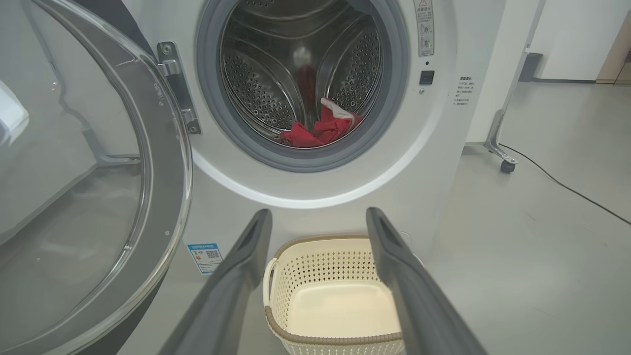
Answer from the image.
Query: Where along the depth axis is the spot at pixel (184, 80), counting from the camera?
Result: Along the camera's viewing axis, the spot at pixel (184, 80) is 34.9 centimeters out.
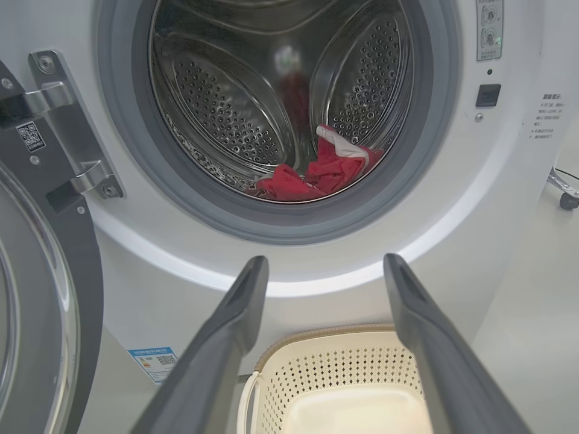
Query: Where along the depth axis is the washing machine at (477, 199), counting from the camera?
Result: Along the camera's viewing axis, the washing machine at (477, 199) is 30.0 centimeters out.
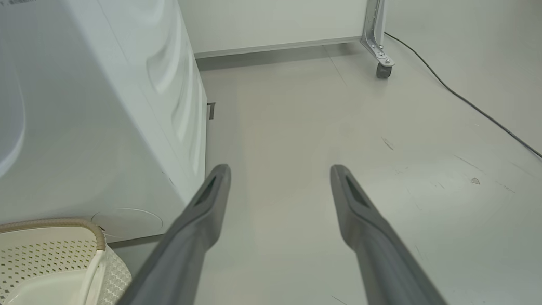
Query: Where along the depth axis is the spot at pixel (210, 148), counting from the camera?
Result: Along the camera's viewing axis, the spot at pixel (210, 148) is 65.3 centimeters out.
